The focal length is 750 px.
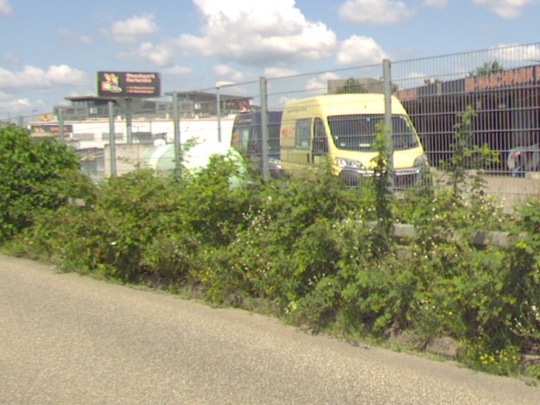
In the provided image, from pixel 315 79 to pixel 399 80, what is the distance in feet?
4.87

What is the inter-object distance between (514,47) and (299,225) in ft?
8.71

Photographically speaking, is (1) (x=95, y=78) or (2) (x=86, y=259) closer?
(2) (x=86, y=259)

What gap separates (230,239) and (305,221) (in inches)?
42.0

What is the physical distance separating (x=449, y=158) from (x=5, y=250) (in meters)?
8.88

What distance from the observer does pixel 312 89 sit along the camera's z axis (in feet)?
31.1

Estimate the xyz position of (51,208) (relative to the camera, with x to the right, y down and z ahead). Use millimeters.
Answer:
(-3288, 57, 12645)

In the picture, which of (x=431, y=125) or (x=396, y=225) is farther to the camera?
(x=431, y=125)

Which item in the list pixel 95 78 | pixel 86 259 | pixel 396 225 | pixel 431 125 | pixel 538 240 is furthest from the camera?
pixel 95 78

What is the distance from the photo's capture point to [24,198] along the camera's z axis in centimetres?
1279

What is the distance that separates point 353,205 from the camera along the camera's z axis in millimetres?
7265

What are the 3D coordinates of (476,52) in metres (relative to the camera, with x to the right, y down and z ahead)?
(2.09, -1.48, 7.33)

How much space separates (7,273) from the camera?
11.2 m

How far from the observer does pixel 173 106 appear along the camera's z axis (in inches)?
488

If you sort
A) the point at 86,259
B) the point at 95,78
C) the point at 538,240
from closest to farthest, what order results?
the point at 538,240 < the point at 86,259 < the point at 95,78

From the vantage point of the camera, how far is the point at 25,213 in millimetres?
12588

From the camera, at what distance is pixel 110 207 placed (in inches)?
387

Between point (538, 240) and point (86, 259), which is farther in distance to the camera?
point (86, 259)

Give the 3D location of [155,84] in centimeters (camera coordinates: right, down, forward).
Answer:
(-555, -580, 3929)

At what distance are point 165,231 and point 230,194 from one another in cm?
138

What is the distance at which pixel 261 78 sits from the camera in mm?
10344

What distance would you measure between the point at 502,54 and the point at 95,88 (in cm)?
3382

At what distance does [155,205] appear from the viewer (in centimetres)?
912
